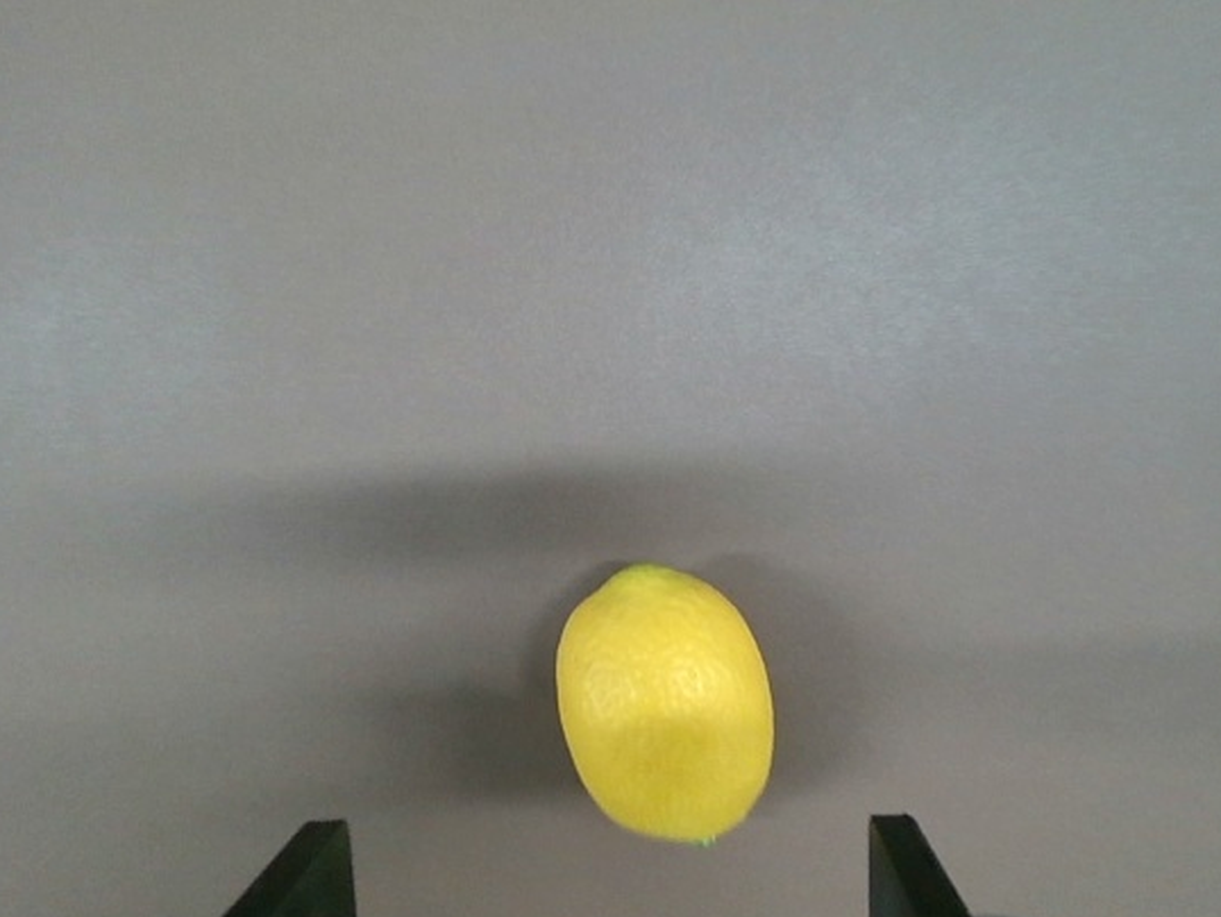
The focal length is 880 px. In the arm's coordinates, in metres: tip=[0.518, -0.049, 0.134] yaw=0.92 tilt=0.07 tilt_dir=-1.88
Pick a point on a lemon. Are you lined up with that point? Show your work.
Lemon: at (661, 670)
Going straight down, the gripper lands at: (648, 682)
Error right in the image ~ 0.004 m
Error up in the image ~ 0.003 m
Image right, in the arm's axes = (cos(yaw), sin(yaw)) = (cos(0.92), sin(0.92)) = (0.606, 0.796)
Image up, in the arm's axes = (-sin(yaw), cos(yaw)) = (-0.796, 0.606)
Move = error right * image right + error up * image up = 0.004 * (0.606, 0.796) + 0.003 * (-0.796, 0.606) = (0.000, 0.005) m
Target = tip + move = (0.518, -0.049) + (0.000, 0.005) = (0.518, -0.044) m
Length of the move = sqrt(0.000**2 + 0.005**2) = 0.005 m
Lined up (within 0.02 m)? 0.005 < 0.02, so yes
